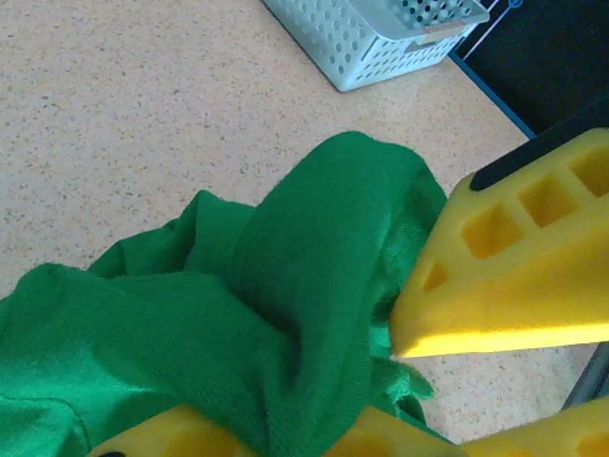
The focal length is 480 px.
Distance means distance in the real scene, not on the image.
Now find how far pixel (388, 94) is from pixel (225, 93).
About 0.200 metres.
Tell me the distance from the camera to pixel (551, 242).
Roughly 0.090 metres.
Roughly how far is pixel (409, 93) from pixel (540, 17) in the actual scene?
Looks like 0.191 metres.
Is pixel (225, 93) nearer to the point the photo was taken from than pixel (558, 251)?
No
